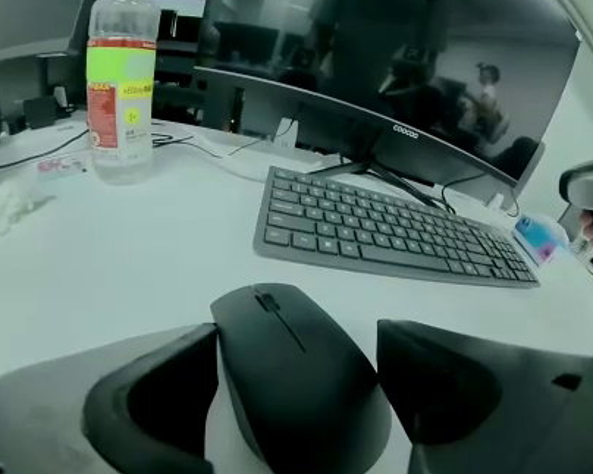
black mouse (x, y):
x=300, y=383
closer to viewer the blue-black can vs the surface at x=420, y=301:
No blue-black can in view
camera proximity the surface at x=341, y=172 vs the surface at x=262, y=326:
surface at x=262, y=326
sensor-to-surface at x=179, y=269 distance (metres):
0.14
